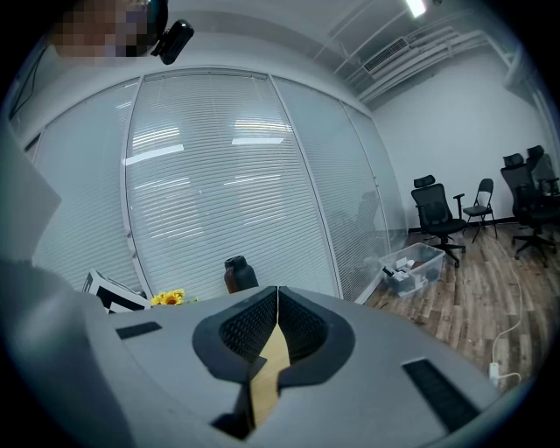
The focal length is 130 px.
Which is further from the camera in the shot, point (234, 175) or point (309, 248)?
point (309, 248)

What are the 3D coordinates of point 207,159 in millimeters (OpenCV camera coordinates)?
(-389, -338, 622)

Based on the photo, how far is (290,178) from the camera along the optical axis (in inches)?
33.04

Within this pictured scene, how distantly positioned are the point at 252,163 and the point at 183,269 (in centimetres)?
67.6

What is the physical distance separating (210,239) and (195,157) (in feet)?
1.442

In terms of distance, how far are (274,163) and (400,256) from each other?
1650 mm

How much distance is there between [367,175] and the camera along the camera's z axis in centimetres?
133.3

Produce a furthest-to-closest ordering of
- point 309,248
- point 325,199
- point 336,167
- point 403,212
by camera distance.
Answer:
point 403,212 → point 336,167 → point 325,199 → point 309,248

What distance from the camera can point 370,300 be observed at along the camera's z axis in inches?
41.89

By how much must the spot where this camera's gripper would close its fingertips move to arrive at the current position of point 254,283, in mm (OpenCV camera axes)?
(-105, 208, 430)

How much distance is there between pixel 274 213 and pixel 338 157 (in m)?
0.857

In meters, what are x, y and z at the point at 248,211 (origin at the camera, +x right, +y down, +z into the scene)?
(-0.167, -0.060, 0.698)

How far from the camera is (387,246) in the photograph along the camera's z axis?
4.580 feet

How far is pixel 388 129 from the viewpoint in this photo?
176.9 cm

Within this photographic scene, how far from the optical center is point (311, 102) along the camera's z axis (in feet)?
3.521

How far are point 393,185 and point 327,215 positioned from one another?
5.968 feet

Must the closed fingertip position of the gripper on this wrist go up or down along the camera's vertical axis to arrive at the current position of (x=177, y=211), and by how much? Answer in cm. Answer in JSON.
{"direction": "up", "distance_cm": 10.6}

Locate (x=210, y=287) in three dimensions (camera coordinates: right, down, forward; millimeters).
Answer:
(-339, 317, 564)

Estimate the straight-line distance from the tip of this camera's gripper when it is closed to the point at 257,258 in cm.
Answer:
61.1

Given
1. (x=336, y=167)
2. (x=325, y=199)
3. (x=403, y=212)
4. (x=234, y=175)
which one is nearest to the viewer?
(x=234, y=175)

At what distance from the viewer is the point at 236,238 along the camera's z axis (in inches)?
25.72

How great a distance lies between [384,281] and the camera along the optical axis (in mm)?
1206

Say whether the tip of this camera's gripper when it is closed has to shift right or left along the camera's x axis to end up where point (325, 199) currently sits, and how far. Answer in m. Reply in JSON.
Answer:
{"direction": "right", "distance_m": 0.350}

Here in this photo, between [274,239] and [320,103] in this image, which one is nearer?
[274,239]

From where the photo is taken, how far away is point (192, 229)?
563mm

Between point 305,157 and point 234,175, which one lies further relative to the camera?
point 305,157

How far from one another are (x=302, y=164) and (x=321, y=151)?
0.283 metres
